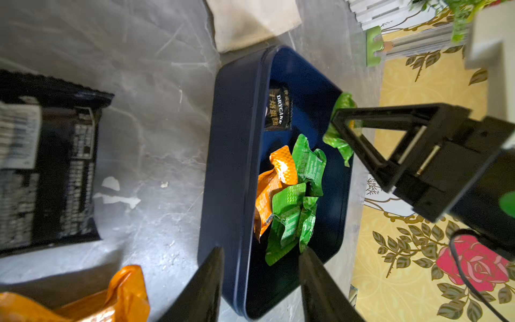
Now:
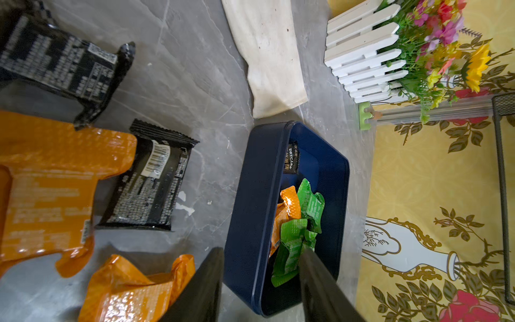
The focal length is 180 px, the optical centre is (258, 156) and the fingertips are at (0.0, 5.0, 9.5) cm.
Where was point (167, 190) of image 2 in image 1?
[63, 184]
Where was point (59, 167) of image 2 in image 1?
out of view
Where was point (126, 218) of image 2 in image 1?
out of view
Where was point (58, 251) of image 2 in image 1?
out of view
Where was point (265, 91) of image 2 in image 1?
[231, 3]
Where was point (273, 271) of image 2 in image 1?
[267, 247]
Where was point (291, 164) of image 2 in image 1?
[281, 117]
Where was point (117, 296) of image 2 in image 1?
out of view
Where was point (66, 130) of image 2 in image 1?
out of view
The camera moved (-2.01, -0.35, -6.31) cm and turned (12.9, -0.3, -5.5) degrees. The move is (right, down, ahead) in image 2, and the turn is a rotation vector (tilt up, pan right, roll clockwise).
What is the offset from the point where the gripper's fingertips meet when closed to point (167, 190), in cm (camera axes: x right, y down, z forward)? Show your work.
Match in image 1: (63, 184)
Lens distortion: small
Without the rotation = (63, 184) rotated by (-12.9, 0.3, 5.5) degrees = (51, 207)
Shift in x = 51 - 167 = -116 px
Pixels from centre = 51 - 258 = -207 px
Depth = (focal length * move right - pixels from centre * move ahead) / shift = (180 * (-2.01) - (-207) * (-6.31)) / (-116) = (-361.8 - 1306.17) / (-116) = -1667.97 / (-116) = 14.4 cm
Right of the camera = (x - centre x) * depth / focal length = (167 - 258) * 14.4 / 180 = -7.3 cm
Down from the camera = (y - centre y) * depth / focal length = (190 - 156) * 14.4 / 180 = 2.7 cm
From the fingertips = (right, down, depth) - fingertips = (-7.3, 2.7, 14.4) - (0.0, 5.0, 9.5) = (-7.3, -2.3, 4.9) cm
Between the fingers? no
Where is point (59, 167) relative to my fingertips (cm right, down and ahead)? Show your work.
Match in image 1: out of view, so can't triangulate
Depth: about 10.6 cm
Right of the camera = (x - centre x) * depth / focal length = (59 - 258) * 10.6 / 180 = -11.7 cm
Down from the camera = (y - centre y) * depth / focal length = (167 - 156) * 10.6 / 180 = 0.6 cm
From the fingertips = (right, down, depth) - fingertips = (-11.7, 0.6, 10.6) - (0.0, 5.0, 9.5) = (-11.7, -4.4, 1.1) cm
Between the fingers? no
